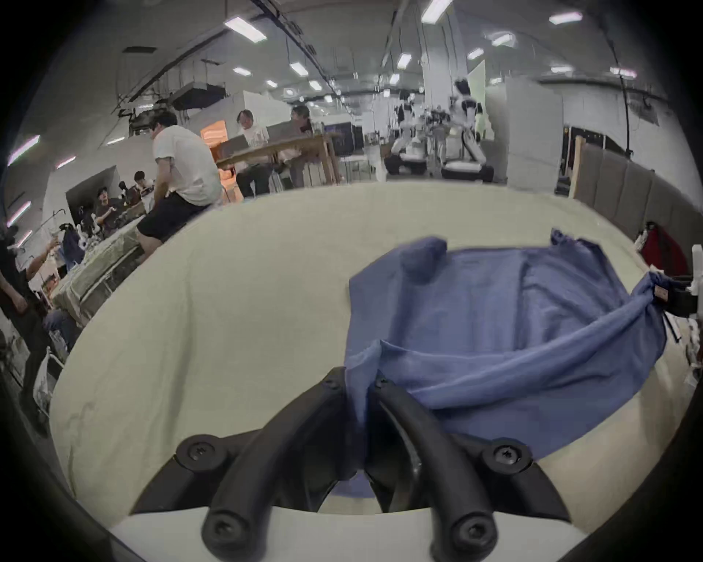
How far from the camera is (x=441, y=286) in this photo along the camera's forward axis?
248 millimetres

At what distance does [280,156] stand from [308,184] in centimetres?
47.8

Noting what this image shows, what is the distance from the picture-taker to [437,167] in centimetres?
305.9

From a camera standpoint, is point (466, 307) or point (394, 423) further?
point (466, 307)

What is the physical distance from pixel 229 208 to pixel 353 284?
2.695 feet

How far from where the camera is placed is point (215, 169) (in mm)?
1050

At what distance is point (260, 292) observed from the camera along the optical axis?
28.9 centimetres

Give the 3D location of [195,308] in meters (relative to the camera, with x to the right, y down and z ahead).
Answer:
(-0.255, 0.044, 0.276)

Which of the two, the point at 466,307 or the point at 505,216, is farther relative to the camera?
the point at 505,216

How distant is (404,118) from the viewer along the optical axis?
251.3 centimetres

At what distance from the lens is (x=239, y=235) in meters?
0.487

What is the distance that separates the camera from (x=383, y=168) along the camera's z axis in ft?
11.946

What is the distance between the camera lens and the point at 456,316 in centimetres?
20.7

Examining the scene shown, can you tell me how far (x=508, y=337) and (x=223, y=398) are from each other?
0.976 ft

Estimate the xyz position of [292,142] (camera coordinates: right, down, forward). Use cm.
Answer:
(-44.1, -102.7, 127.9)

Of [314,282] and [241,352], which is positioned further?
[314,282]

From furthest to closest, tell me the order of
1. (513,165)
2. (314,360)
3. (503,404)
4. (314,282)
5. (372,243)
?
(513,165), (372,243), (314,282), (314,360), (503,404)

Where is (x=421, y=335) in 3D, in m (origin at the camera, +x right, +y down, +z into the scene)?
(0.069, 0.054, 0.196)

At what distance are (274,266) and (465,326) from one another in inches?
11.79

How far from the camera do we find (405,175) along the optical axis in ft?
9.961

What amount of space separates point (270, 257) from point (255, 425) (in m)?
0.292

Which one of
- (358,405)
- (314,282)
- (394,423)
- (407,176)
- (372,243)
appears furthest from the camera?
(407,176)

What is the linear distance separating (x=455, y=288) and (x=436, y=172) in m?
3.510
